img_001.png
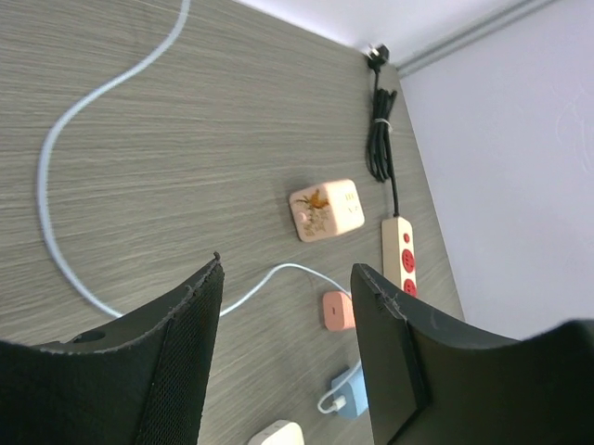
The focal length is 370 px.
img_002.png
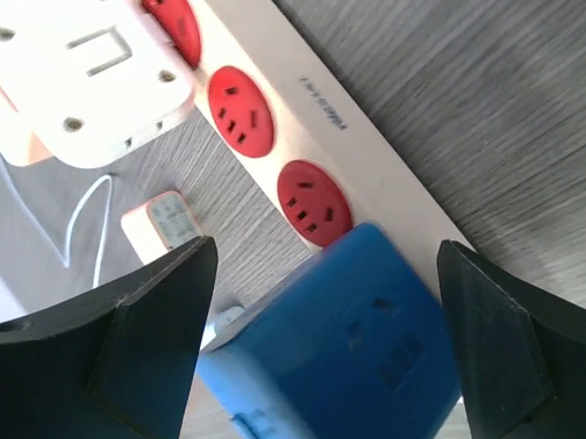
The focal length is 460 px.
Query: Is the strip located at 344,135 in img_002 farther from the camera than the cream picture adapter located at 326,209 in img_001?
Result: No
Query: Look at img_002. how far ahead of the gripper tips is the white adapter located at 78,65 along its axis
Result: 4.8 cm
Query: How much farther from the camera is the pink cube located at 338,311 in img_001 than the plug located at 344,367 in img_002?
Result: 28.1 cm
